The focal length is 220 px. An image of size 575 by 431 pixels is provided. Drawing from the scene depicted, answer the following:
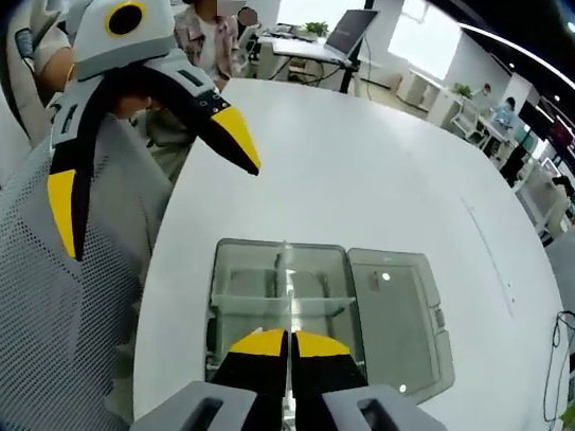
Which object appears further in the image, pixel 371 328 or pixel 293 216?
pixel 293 216

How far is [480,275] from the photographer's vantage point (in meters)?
0.268

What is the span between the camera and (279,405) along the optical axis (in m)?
0.049

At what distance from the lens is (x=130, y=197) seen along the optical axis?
21.5cm

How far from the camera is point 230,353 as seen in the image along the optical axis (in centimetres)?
7.3

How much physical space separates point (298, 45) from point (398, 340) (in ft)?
3.369

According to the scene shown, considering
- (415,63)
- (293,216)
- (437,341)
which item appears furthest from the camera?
(415,63)

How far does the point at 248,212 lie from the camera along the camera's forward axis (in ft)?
0.878

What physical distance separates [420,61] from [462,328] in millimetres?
5367

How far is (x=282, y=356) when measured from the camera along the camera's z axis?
76 mm

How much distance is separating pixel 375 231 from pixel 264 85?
54.5cm

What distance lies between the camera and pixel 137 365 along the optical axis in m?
0.134

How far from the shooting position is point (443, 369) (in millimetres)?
145

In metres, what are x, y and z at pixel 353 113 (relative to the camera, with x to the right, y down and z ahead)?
(0.176, -0.278, 0.546)

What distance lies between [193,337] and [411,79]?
4880 millimetres

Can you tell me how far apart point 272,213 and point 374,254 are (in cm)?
12.9

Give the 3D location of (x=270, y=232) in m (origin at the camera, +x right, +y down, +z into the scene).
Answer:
(-0.019, 0.019, 0.254)

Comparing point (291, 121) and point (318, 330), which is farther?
point (291, 121)

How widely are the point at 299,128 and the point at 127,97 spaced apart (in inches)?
13.48

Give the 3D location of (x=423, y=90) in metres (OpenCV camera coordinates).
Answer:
(2.653, -2.538, 3.341)

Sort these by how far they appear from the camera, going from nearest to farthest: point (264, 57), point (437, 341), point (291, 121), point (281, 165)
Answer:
point (437, 341) < point (281, 165) < point (291, 121) < point (264, 57)

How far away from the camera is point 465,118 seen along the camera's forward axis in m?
2.292

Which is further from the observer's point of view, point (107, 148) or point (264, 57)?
point (264, 57)
